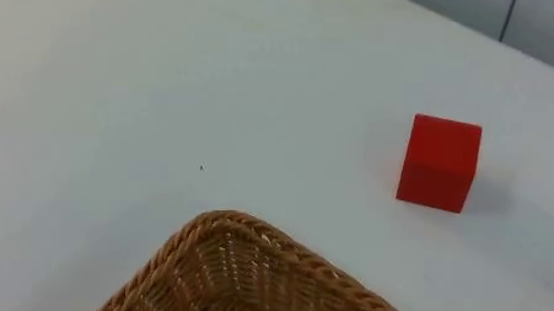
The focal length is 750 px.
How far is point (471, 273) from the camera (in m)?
0.54
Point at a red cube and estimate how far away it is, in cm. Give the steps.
Pixel: (441, 159)
Endpoints: (430, 205), (450, 120)
Span in pixels = √((450 − 430)² + (205 − 120)²) = 87 px
Real span ≈ 6.5 cm
Distance = focal length × real span / span in pixels = 750 × 6.5 / 87 = 56.0 cm
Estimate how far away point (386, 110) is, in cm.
63.8
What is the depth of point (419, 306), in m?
0.52
